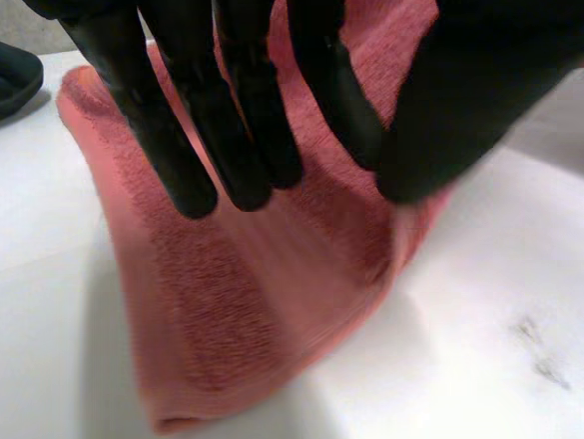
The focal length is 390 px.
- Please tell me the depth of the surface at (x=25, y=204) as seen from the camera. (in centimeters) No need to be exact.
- Roughly 21 centimeters
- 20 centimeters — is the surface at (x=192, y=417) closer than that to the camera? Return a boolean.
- True
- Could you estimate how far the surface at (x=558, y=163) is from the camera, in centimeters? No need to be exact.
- Roughly 20 centimeters
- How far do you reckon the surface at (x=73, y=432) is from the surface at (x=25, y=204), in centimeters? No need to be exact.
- Roughly 14 centimeters
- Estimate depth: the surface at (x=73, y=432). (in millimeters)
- Roughly 118 millimeters
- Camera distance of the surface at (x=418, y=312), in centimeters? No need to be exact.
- Roughly 14 centimeters
